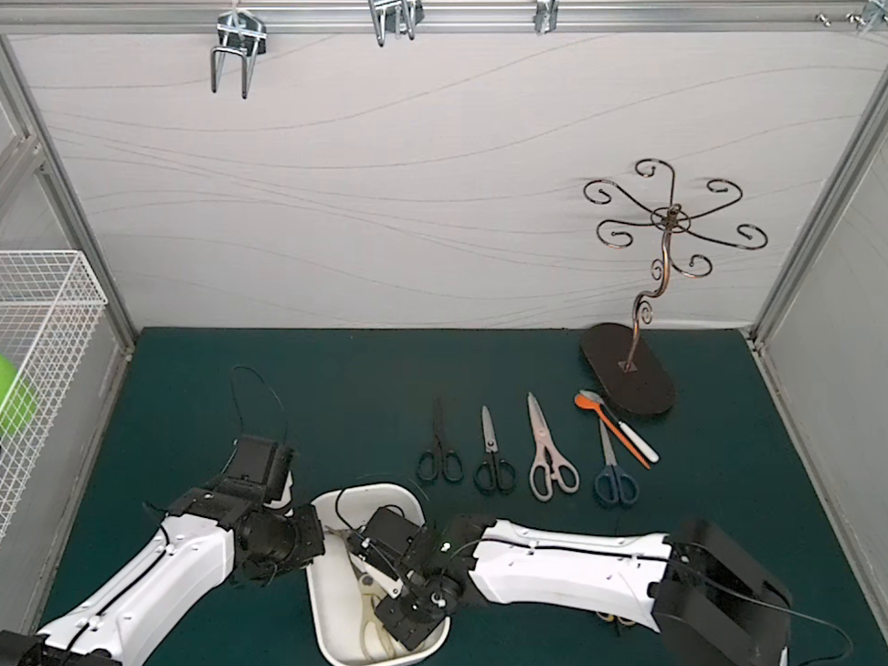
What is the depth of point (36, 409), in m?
0.677
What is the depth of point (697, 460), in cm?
106.5
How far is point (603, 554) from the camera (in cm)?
55.0
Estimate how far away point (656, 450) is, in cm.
106.8
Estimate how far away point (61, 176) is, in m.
0.997
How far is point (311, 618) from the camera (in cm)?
82.1
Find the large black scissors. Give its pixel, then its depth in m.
(443, 461), 1.060 m
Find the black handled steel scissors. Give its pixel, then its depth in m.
(496, 473), 1.038 m
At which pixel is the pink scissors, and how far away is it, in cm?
(552, 470), 104.3 cm
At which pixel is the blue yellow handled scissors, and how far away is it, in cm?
(613, 484), 102.6 cm
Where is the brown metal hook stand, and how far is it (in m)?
(629, 364), 1.160 m
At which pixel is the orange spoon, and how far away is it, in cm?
(581, 401), 113.8 cm
